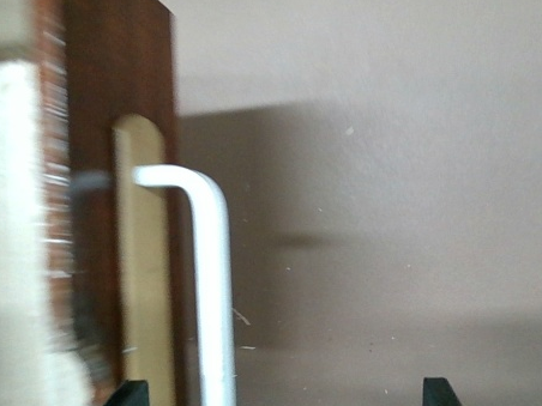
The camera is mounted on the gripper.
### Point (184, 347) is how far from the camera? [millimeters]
200 mm

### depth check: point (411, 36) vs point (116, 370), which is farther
point (411, 36)

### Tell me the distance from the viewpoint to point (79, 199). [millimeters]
164 mm

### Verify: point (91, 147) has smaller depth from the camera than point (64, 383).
yes

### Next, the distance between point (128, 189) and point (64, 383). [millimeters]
140 mm

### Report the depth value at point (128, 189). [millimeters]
183 mm

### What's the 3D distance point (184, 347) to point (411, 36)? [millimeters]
232 mm

